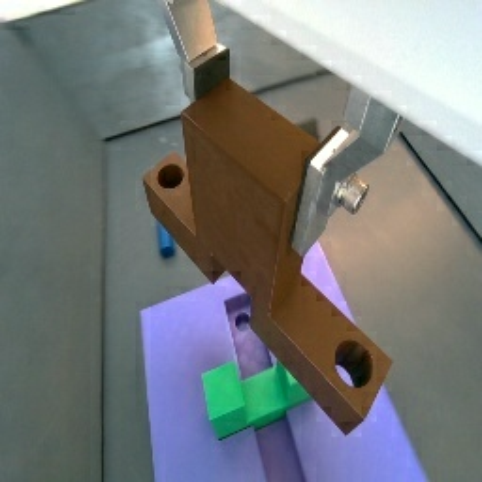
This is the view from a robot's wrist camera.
Q1. Set the gripper width for the green block at <223, 392>: how wide is it?
A1. 28 mm

Q2. Depth of the green block at <223, 392> from the viewer?
A2. 247 mm

